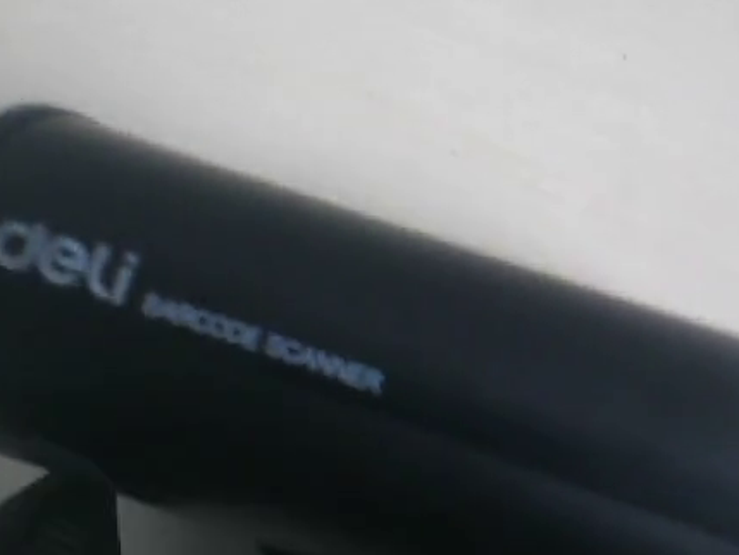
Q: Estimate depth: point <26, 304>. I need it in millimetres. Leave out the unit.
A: 94
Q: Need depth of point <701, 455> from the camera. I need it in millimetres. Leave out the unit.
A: 87
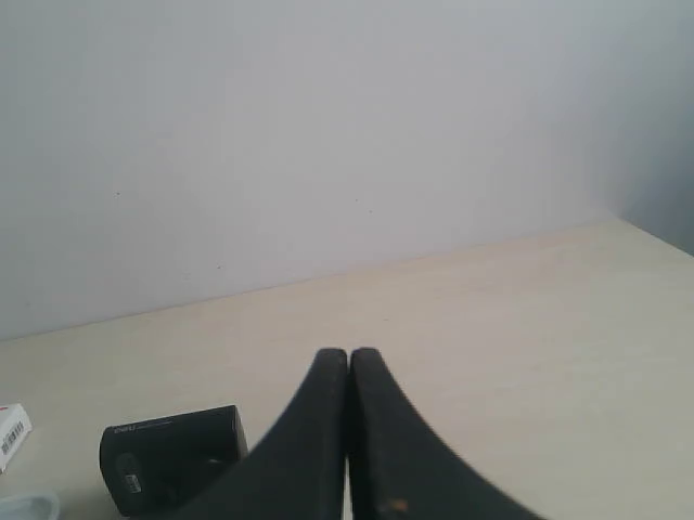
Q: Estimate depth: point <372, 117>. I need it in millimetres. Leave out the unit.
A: 702
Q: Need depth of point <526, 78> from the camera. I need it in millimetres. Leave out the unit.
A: 699
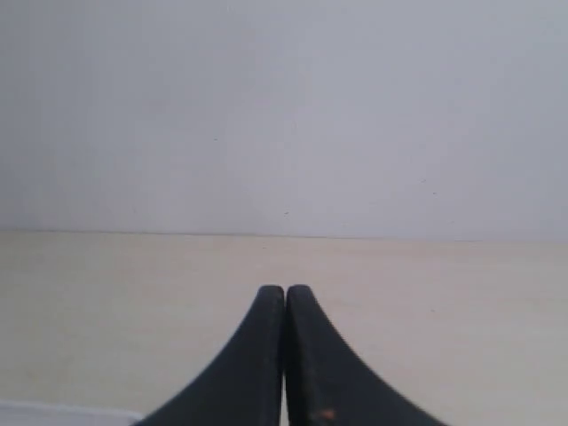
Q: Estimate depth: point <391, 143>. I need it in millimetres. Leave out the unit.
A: 660
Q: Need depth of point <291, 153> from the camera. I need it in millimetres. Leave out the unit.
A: 696
